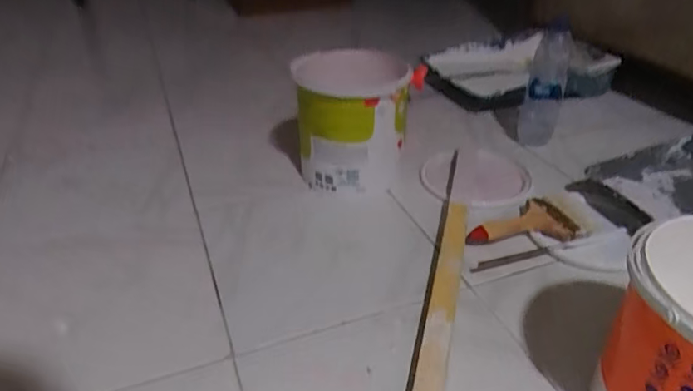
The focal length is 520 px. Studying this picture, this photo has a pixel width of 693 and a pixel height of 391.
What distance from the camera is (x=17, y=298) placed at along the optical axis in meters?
0.653

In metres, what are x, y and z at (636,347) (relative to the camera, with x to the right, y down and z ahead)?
(0.244, 0.128, 0.438)

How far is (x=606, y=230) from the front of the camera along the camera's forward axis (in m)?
0.777

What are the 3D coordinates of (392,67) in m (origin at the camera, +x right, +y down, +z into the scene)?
(0.078, -0.215, 0.880)

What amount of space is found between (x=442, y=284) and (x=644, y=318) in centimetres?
26.0

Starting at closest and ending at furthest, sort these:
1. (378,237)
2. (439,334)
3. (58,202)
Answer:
(439,334) → (378,237) → (58,202)

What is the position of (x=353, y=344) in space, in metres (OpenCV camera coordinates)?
(0.008, 0.171, 0.597)

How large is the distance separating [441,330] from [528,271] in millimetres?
211

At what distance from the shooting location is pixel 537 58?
39.13 inches

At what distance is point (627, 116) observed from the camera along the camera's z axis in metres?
1.181

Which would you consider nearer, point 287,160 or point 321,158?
point 321,158

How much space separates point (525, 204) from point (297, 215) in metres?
0.356

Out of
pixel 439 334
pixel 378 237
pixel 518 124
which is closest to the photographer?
pixel 439 334

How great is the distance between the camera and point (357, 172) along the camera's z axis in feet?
2.792

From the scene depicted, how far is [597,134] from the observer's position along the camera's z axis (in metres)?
1.136

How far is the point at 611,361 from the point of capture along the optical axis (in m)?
0.474

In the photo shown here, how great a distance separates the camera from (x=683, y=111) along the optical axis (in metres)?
1.187

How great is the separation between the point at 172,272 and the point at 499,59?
3.401 feet

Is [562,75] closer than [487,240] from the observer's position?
No

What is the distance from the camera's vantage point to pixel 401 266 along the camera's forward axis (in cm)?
74.8

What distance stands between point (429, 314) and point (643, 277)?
233 millimetres

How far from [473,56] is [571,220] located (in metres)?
0.778
